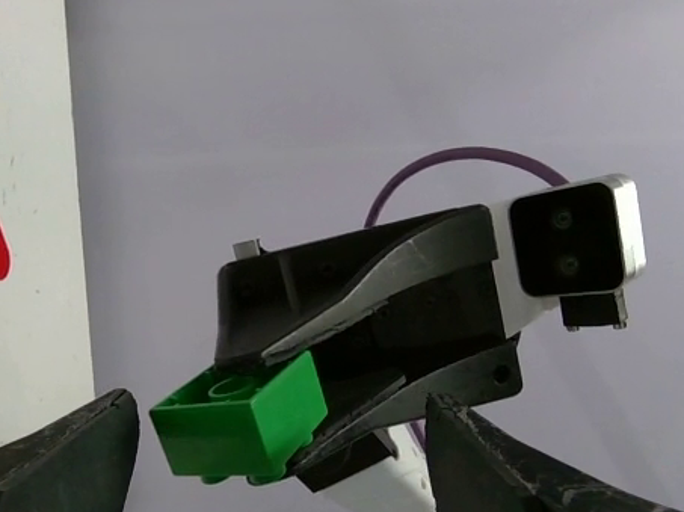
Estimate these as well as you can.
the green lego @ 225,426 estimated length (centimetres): 4.5
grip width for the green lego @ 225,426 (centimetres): 2.6
